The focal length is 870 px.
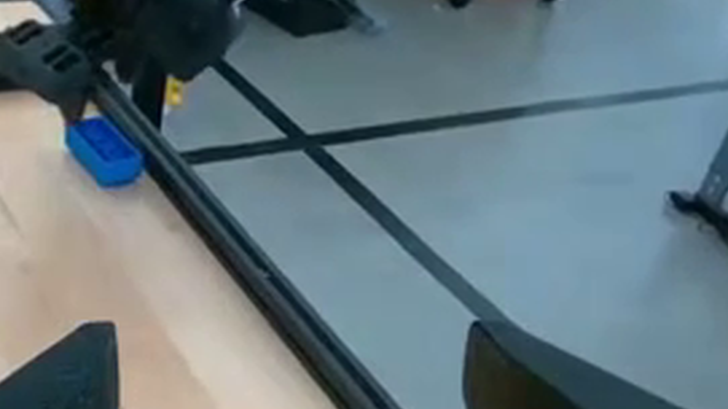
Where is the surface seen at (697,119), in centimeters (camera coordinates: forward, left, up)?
(324.8, -112.7, 29.3)

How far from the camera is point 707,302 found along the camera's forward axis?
2291 mm

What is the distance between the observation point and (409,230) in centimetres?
222.8

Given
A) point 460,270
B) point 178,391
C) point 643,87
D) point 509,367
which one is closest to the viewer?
point 509,367

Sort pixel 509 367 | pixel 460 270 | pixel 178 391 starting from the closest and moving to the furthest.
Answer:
pixel 509 367
pixel 178 391
pixel 460 270

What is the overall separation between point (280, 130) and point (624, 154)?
3.635ft

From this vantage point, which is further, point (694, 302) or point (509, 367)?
point (694, 302)

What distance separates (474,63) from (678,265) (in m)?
1.156

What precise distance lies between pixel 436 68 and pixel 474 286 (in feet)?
4.050

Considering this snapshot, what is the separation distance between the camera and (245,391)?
0.480 m

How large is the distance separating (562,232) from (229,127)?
3.089ft

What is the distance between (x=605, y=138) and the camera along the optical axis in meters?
2.954

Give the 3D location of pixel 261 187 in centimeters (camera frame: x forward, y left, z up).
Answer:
(223.1, 27.1, 4.5)

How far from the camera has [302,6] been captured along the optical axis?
3108mm

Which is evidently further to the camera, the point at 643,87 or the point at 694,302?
the point at 643,87

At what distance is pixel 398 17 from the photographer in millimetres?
3457

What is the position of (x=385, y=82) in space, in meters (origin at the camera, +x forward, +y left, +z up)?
(2.934, -0.057, 0.405)

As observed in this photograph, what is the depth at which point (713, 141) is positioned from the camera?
312.5 centimetres

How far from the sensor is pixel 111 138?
24.88 inches

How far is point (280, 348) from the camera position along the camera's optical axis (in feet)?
1.692

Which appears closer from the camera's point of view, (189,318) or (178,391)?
(178,391)

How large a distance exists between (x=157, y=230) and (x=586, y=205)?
82.94 inches

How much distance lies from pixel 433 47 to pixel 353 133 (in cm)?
83.8
